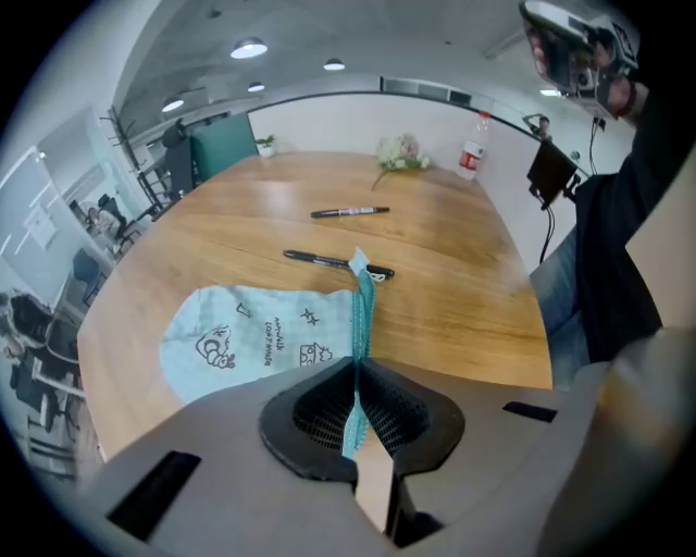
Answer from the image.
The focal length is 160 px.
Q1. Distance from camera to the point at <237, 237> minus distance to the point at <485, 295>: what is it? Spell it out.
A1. Seven centimetres.

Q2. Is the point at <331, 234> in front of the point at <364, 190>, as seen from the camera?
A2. Yes.

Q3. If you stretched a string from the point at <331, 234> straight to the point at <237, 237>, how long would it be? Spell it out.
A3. Seventeen centimetres.

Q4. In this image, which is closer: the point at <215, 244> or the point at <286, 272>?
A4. The point at <286, 272>.

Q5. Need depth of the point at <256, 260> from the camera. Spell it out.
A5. Twenty-two centimetres.

